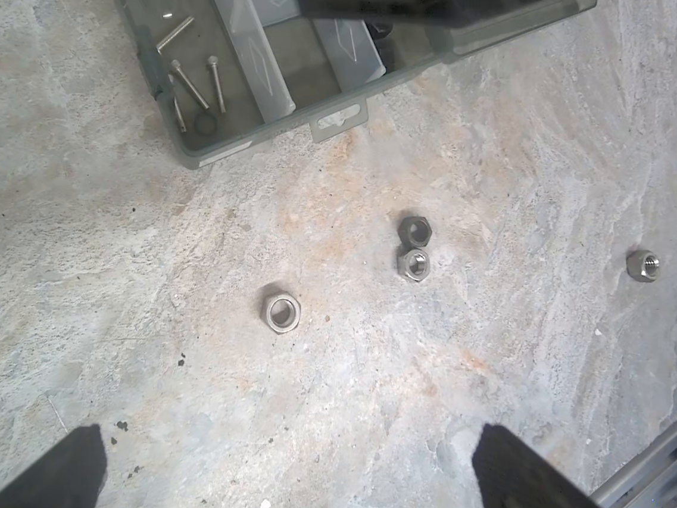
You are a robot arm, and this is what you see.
[request] which direction does the silver nut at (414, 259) need to be dragged to reach the thin screw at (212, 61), right or left?
[reply] left
[request] With respect to the picture, does the thin screw head down or up to reach the silver nut?
[reply] down
